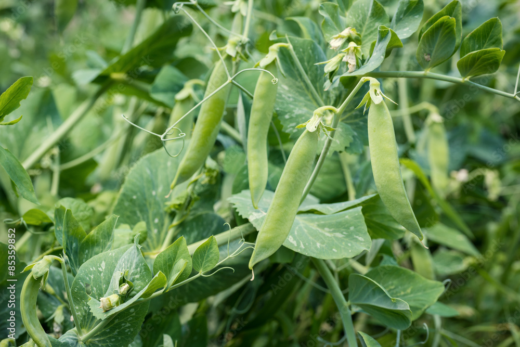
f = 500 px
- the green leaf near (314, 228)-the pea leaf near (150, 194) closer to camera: green leaf
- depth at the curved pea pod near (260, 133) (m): 0.249
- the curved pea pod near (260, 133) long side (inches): 2.8
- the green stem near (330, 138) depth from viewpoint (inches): 8.7
